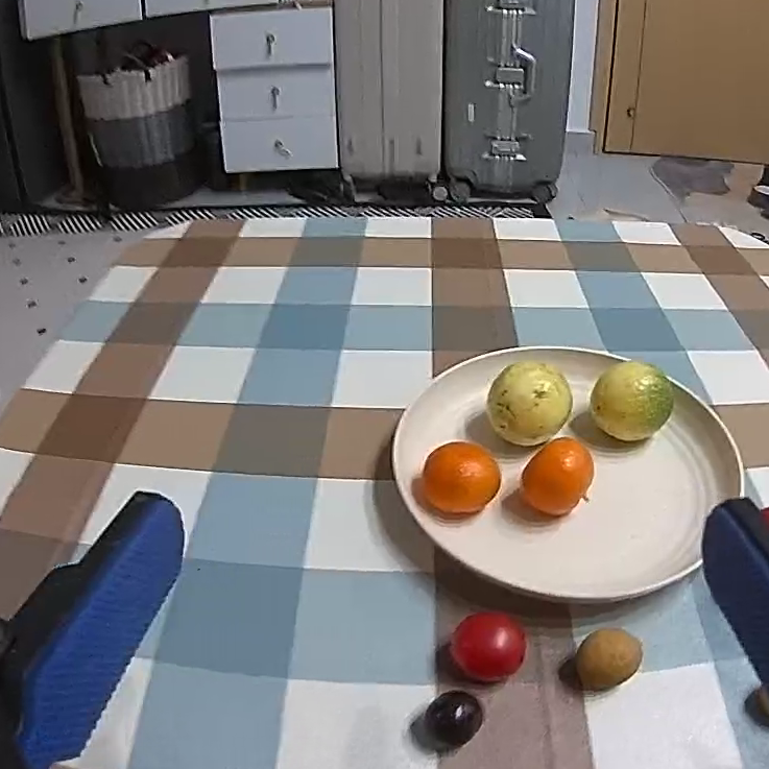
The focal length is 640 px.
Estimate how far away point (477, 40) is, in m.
1.634
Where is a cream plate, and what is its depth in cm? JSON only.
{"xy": [654, 533], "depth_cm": 32.2}
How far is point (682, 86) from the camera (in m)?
2.230
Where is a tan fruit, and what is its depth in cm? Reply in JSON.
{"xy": [607, 658], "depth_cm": 23.8}
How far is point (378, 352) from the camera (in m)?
0.470
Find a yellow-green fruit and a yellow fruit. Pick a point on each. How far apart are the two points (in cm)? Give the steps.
Yellow-green fruit: pixel (630, 400), depth ≈ 36.1 cm
Yellow fruit: pixel (529, 403), depth ≈ 35.5 cm
Offset across the image ≈ 6.1 cm
Depth offset = 36.1 - 35.5 = 0.6 cm
Total distance = √(offset across the image² + depth offset²) = √(6.1² + 0.6²) = 6.1 cm
